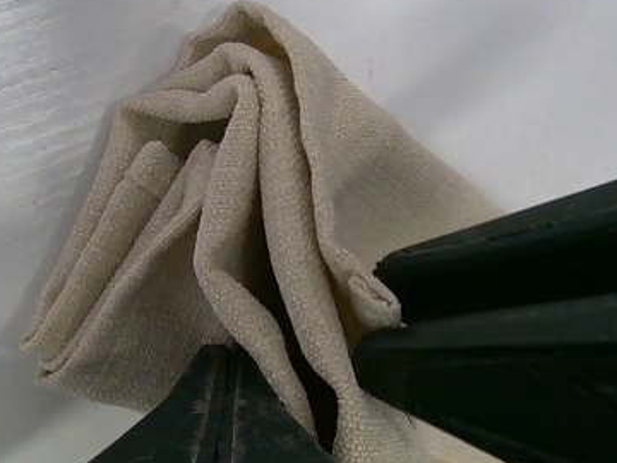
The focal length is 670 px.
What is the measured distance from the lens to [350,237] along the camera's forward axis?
165 mm

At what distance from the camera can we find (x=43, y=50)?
13.4cm

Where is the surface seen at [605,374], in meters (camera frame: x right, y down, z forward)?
(0.037, 0.018, 0.084)

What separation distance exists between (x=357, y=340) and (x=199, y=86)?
2.54 inches

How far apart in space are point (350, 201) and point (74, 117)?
0.215 feet

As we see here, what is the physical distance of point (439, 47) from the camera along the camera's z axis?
7.86 inches

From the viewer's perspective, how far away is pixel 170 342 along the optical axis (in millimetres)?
138

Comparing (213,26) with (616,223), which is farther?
(213,26)

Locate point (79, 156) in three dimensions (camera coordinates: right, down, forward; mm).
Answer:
(-49, -16, 143)

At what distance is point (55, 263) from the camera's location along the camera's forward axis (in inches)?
5.63

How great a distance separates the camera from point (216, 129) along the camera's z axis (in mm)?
143

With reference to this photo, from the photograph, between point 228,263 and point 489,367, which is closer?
point 489,367

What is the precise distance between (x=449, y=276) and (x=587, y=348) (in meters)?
0.035

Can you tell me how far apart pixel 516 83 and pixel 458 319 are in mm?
141

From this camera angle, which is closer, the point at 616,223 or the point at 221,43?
the point at 616,223

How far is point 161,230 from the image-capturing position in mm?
132

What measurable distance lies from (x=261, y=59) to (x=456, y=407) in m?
0.075

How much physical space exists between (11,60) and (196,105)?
3.8cm

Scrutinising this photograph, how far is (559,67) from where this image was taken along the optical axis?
0.770 ft

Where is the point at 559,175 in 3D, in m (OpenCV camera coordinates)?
(0.089, -0.019, 0.247)

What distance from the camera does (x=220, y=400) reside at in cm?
10.5

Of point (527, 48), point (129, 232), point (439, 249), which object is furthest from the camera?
point (527, 48)

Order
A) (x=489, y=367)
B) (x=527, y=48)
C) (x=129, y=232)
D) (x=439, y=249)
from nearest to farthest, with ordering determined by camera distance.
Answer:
(x=489, y=367), (x=439, y=249), (x=129, y=232), (x=527, y=48)
